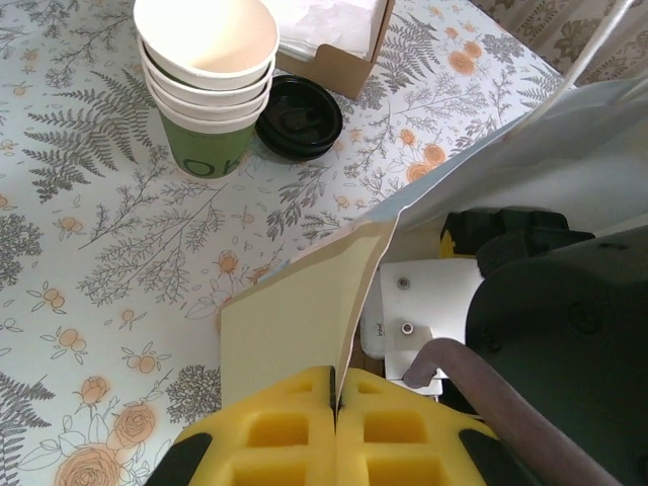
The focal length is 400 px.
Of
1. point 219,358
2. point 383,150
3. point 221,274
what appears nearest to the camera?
point 219,358

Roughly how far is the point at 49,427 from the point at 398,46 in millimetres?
552

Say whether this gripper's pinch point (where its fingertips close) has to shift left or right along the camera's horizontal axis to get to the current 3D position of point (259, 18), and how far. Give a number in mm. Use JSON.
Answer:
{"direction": "left", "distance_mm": 48}

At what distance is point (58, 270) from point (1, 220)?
62 mm

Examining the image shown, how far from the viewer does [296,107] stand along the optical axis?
413mm

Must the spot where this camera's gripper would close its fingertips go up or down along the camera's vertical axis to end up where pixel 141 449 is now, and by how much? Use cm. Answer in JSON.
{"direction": "down", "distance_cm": 11.6}

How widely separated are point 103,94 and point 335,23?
25.7 cm

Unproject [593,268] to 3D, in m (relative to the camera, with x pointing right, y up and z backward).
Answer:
(0.049, -0.005, -0.071)

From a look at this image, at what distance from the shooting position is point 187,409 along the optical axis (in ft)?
1.00

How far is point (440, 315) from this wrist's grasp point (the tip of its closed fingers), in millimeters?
96

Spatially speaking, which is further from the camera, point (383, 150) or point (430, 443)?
point (383, 150)

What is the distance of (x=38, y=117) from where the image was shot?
0.35 metres

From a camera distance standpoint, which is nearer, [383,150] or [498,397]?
[498,397]

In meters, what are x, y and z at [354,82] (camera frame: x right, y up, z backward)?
(0.031, 0.182, -0.445)

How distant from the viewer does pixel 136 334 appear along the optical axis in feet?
1.03

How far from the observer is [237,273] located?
354mm

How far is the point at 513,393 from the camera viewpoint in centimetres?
6.7

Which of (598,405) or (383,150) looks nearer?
(598,405)

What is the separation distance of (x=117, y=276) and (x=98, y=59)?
23.0 centimetres

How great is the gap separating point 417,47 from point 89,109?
1.353 feet

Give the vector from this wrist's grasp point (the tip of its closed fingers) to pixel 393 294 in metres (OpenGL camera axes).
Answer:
(0.028, 0.011, -0.087)

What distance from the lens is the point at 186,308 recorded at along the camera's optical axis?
0.33 metres

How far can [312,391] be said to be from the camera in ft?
0.26

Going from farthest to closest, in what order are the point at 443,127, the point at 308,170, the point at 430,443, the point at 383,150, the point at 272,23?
the point at 443,127 → the point at 383,150 → the point at 308,170 → the point at 272,23 → the point at 430,443

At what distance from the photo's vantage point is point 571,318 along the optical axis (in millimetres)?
74

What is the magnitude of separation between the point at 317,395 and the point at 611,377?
0.05 metres

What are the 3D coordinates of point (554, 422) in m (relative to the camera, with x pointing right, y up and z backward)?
(0.047, -0.037, -0.081)
